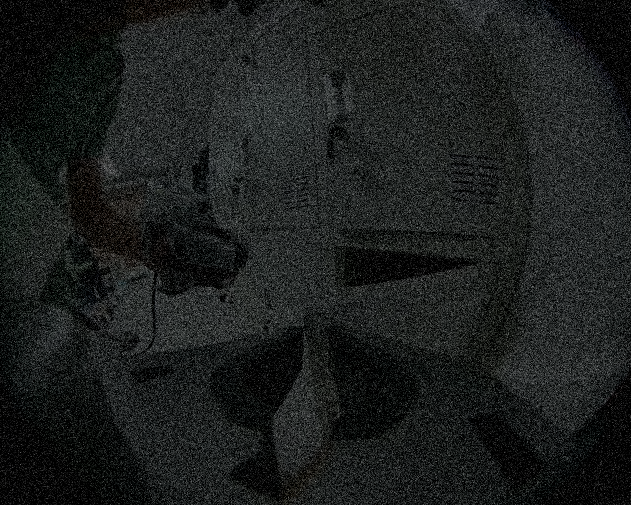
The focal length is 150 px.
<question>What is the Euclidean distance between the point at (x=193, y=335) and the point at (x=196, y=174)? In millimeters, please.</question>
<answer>My estimate is 3720 millimeters.</answer>
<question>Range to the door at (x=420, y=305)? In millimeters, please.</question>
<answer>Its depth is about 106 millimeters.</answer>
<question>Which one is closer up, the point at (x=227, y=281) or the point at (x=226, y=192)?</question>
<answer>The point at (x=227, y=281) is closer.</answer>
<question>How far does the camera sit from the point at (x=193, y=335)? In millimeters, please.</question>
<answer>Roughly 1112 millimeters from the viewpoint.</answer>
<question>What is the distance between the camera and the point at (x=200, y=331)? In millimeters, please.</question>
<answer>The depth is 1166 millimeters.</answer>
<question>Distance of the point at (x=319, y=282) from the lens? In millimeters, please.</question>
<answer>It's about 309 millimeters away.</answer>
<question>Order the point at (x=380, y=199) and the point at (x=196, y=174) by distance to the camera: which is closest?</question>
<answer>That's the point at (x=380, y=199).</answer>
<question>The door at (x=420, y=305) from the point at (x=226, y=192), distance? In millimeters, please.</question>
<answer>Roughly 608 millimeters.</answer>
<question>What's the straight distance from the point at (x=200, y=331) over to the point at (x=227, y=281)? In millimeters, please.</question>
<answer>My estimate is 1591 millimeters.</answer>
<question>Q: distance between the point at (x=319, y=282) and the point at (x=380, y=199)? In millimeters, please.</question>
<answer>198 millimeters or so.</answer>
